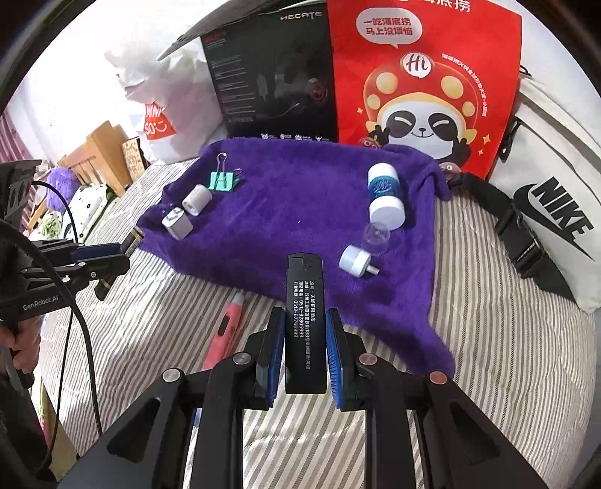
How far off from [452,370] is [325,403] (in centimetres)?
9.9

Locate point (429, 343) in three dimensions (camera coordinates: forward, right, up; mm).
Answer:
(134, 85, -60)

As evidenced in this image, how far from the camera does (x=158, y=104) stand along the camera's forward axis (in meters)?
0.254

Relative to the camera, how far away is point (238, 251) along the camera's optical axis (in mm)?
237

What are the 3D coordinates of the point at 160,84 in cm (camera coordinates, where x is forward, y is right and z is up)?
(23.3, -22.6, 26.8)

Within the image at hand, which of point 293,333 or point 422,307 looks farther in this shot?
point 422,307

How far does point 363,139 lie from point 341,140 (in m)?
0.036

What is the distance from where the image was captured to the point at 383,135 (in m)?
0.258

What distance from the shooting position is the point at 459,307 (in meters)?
0.175

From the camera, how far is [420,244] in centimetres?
18.8

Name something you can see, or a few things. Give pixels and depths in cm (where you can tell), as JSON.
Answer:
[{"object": "clear cap", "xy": [378, 233]}, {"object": "pin", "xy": [356, 261], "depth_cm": 18.8}, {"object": "black lighter", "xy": [305, 324], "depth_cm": 11.5}]

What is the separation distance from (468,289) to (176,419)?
0.788 ft

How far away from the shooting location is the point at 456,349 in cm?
15.4

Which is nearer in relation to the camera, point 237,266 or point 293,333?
point 293,333

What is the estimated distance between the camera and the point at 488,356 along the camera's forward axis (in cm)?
14.2

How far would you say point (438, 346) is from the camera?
0.438 ft

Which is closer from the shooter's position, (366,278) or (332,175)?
(366,278)

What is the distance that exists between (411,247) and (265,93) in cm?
29.8
